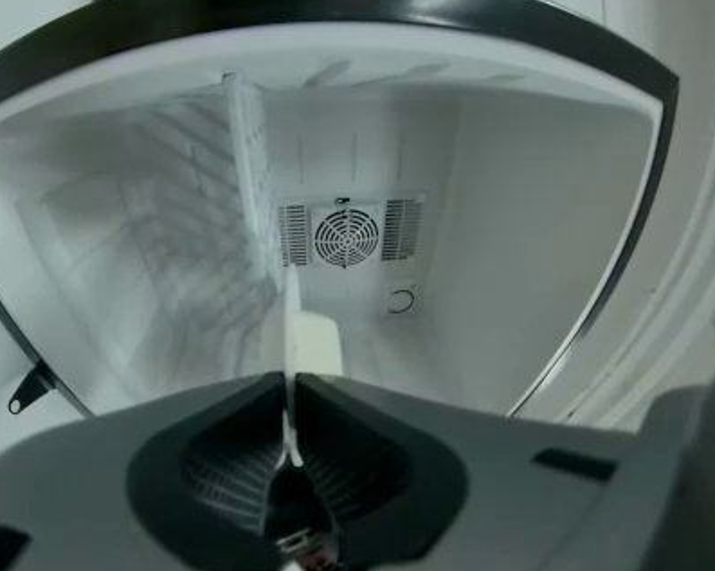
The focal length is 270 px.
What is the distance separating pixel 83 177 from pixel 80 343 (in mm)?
147

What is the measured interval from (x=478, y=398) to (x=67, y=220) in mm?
461

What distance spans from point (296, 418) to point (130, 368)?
0.243 meters

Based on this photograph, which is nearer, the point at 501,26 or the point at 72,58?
the point at 72,58

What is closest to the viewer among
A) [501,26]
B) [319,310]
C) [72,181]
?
[501,26]

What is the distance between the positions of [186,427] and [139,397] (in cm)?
28.4

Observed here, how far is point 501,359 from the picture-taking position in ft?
0.951

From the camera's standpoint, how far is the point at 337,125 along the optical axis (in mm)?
256

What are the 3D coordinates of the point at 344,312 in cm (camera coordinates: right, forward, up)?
(-1.9, 42.9, -4.2)

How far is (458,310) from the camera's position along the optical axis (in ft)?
1.182

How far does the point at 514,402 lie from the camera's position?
27.3 cm

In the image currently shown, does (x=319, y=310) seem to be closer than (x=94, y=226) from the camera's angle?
No

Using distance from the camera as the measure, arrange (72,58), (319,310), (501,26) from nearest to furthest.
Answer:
(72,58)
(501,26)
(319,310)

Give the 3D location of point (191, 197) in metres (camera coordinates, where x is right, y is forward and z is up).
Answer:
(-0.189, 0.264, 0.100)

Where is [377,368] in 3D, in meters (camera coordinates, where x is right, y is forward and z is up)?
(0.030, 0.401, -0.120)

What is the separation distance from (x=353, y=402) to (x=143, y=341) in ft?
0.964

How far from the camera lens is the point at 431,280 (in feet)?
1.355

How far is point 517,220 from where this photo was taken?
9.51 inches

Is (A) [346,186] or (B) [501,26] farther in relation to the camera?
(A) [346,186]

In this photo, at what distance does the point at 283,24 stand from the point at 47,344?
25.2 cm

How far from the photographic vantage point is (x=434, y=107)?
265 mm

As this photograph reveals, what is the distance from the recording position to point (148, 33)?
0.045 meters

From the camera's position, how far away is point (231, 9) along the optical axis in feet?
0.160
